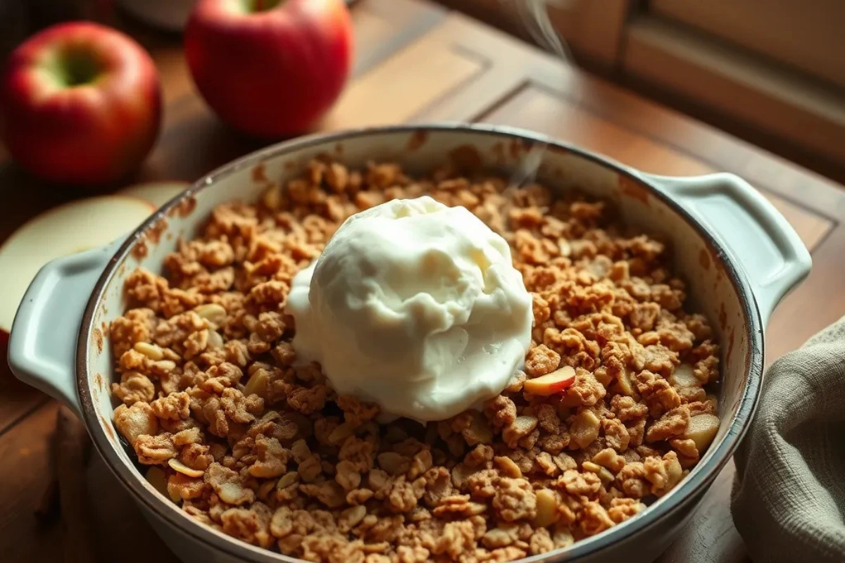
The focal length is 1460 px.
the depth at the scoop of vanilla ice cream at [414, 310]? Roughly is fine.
42 cm

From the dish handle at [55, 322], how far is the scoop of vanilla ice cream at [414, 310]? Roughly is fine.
11 cm

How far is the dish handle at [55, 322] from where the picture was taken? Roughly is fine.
44 cm

